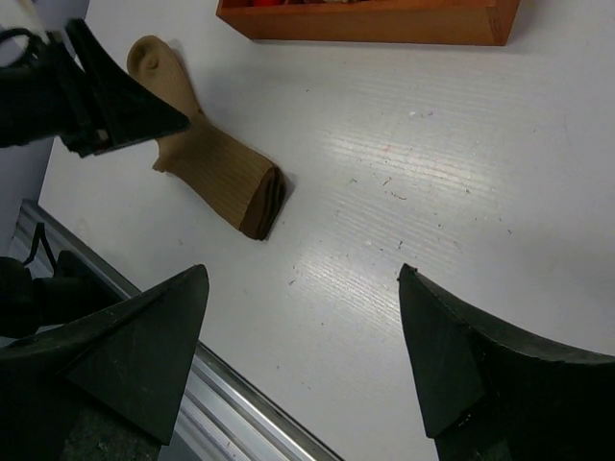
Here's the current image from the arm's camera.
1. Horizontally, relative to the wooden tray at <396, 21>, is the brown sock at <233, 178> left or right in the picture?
left
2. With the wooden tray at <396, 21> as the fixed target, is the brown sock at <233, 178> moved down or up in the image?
up
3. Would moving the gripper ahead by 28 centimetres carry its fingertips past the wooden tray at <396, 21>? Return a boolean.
true
